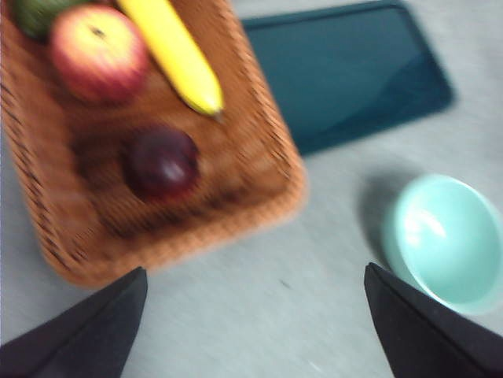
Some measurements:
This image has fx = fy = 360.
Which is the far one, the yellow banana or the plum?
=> The yellow banana
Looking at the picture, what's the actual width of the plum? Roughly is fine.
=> 2 inches
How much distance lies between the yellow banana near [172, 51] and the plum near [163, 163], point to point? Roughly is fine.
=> 4 inches
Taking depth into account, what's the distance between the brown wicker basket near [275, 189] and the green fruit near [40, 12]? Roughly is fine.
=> 9 inches
